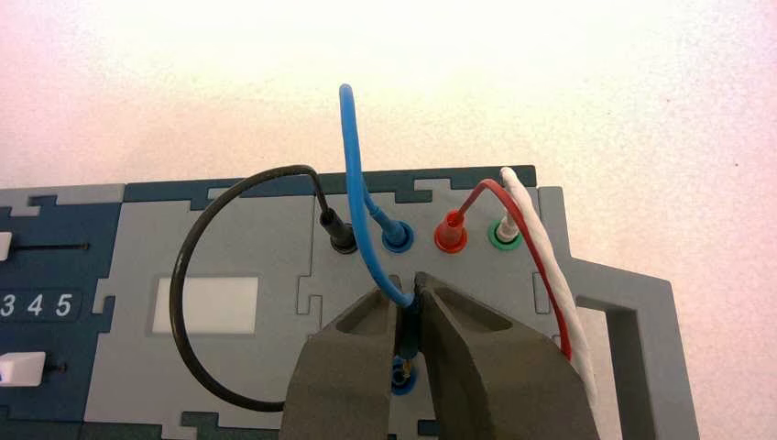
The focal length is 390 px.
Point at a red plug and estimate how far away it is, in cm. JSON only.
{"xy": [449, 231], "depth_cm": 14.6}
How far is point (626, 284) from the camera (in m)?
0.155
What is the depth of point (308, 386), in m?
0.070
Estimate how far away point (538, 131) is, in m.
0.267
